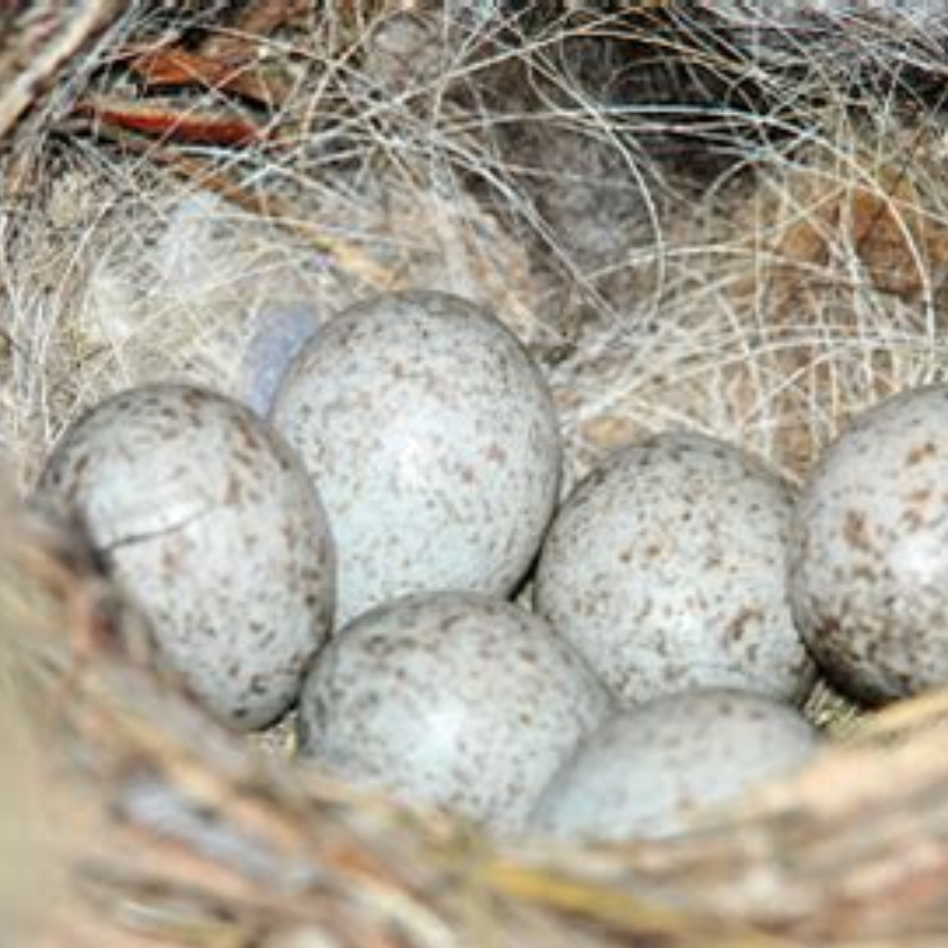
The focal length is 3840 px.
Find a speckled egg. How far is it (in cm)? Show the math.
Position in the image: (204, 540)
Opposite edges: (117, 397), (295, 697)
Size in pixels = √((295 − 117)² + (697 − 397)²) = 349 px
Actual size ≈ 1.6 cm
Distance from the camera = focal length × actual size ÷ size in pixels = 3840 × 1.6 ÷ 349 = 17.6 cm
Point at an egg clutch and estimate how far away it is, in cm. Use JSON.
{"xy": [610, 564], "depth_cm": 18.7}
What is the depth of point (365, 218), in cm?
20.2
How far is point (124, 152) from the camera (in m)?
0.195
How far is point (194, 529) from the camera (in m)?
0.174
